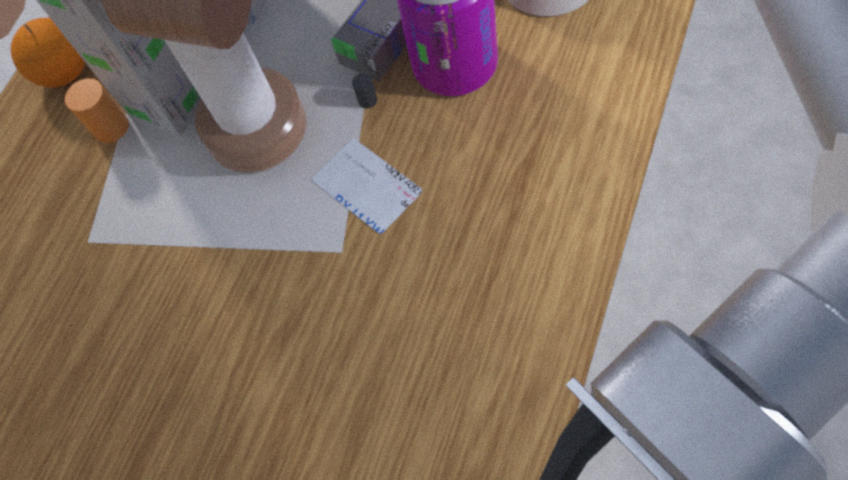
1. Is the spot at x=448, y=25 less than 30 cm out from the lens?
No.
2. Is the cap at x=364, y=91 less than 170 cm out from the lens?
Yes.
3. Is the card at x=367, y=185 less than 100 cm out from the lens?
Yes.
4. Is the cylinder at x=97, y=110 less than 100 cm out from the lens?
Yes.
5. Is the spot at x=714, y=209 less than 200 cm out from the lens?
Yes.
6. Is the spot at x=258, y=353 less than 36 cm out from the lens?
No.
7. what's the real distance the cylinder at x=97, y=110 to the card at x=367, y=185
About 25.0 cm, straight-line.
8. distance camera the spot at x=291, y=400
About 63.2 cm.
